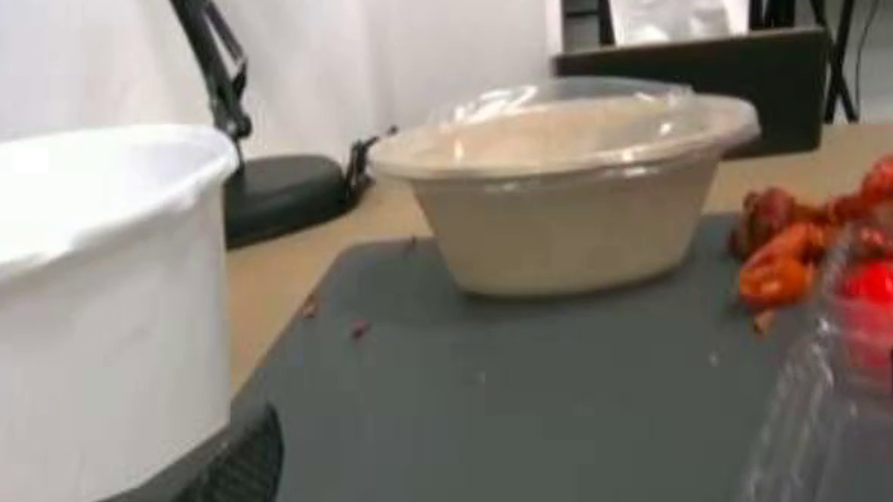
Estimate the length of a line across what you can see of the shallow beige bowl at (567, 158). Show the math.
True size ≈ 11.8 cm
Endpoints: (558, 81), (585, 292)
Apparent size = √((585 - 558)² + (292 - 81)²) = 213 px
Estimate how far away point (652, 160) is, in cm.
34.0
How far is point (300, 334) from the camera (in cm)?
38.9
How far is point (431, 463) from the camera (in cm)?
26.8
